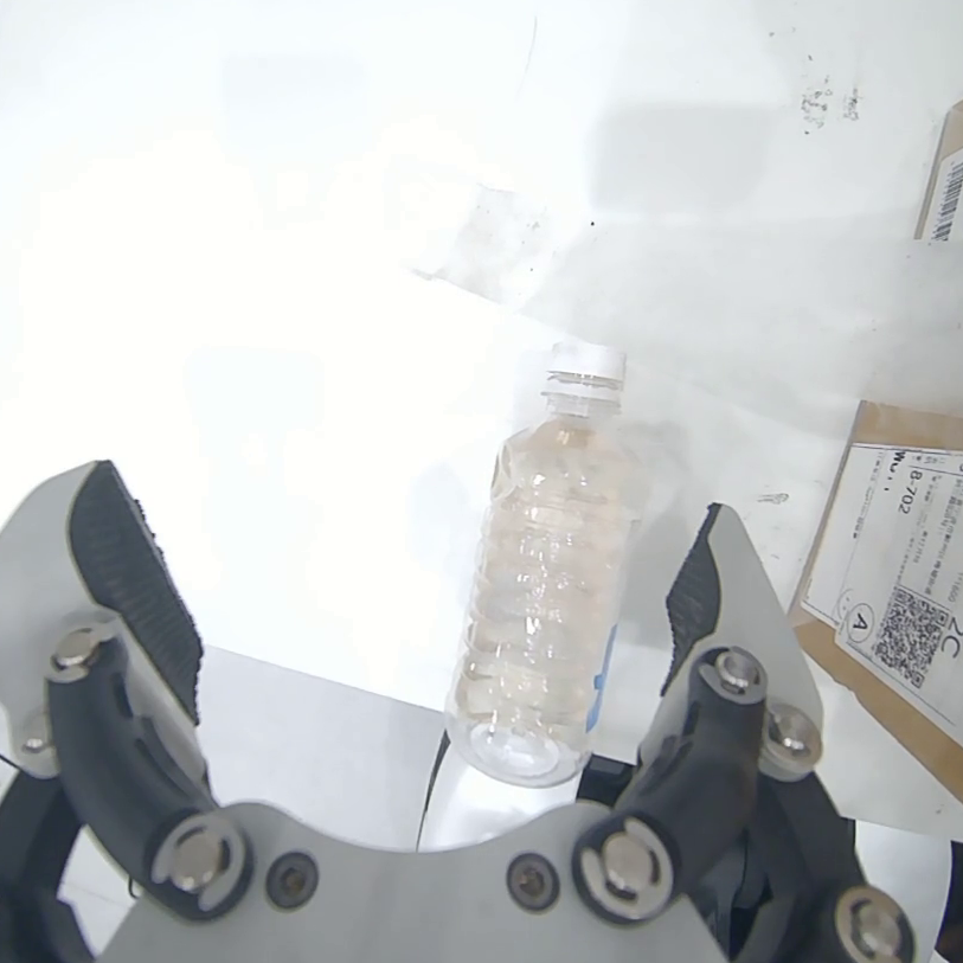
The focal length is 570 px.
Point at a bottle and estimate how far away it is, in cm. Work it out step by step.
Position in the image: (553, 585)
Endpoints: (502, 782), (602, 347)
Size in pixels = √((602 - 502)² + (782 - 347)²) = 446 px
Actual size ≈ 18.0 cm
Distance from the camera = focal length · actual size / size in pixels = 570 · 18.0 / 446 = 23.0 cm
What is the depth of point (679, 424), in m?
0.26
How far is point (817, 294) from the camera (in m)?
0.23
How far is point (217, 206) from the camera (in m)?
0.27
